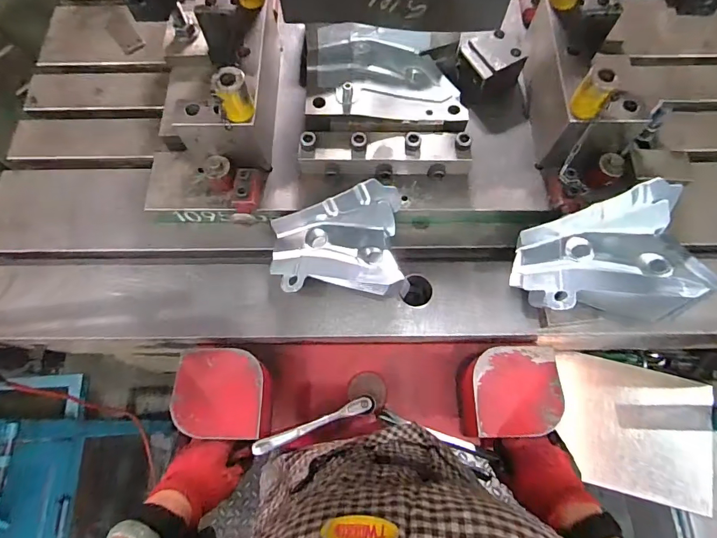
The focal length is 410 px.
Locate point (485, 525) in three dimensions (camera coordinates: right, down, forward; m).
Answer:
(0.083, 0.167, 0.268)

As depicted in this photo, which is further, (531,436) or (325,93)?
(325,93)

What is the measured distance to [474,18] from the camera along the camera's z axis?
0.434m

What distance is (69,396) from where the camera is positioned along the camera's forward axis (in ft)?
2.836

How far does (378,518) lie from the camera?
0.872 feet

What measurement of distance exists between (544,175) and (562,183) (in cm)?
3.3

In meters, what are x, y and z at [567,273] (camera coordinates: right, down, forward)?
(0.275, 0.006, 0.543)

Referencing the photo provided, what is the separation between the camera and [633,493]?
0.725m

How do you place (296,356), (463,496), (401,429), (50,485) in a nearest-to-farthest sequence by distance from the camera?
1. (463,496)
2. (401,429)
3. (296,356)
4. (50,485)

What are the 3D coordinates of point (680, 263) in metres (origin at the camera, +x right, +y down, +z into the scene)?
(0.404, -0.006, 0.516)

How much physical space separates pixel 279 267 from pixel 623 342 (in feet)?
2.240

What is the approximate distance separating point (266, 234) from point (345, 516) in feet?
1.465

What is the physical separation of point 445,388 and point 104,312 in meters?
0.533

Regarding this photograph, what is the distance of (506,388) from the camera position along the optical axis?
0.547 m

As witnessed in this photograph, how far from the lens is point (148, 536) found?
1.337 feet

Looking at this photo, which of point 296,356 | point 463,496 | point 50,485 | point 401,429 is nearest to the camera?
point 463,496

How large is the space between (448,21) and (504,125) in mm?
260

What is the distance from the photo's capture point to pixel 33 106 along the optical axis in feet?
2.350

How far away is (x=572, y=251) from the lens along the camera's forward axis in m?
0.549

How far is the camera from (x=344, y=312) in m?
0.615

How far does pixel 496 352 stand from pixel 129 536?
469 mm

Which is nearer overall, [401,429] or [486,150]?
[401,429]

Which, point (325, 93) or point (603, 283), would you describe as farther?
point (325, 93)
